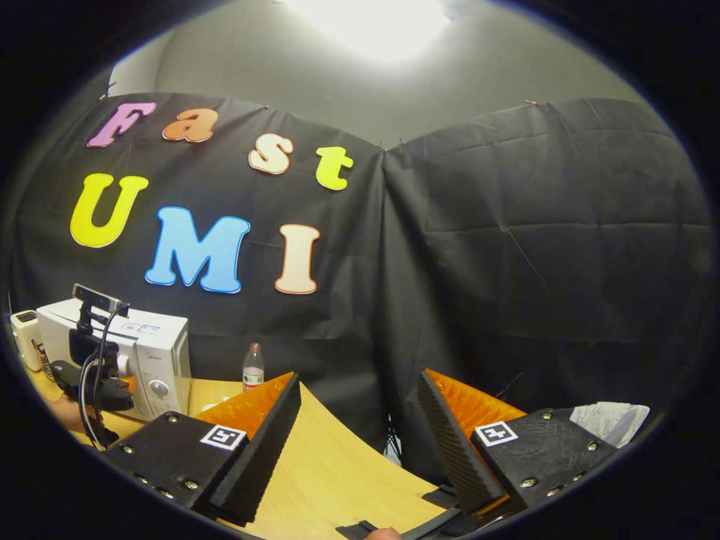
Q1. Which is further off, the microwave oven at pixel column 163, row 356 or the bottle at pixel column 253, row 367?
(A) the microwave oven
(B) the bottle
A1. B

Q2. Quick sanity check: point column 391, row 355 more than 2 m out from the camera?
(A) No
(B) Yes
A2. A

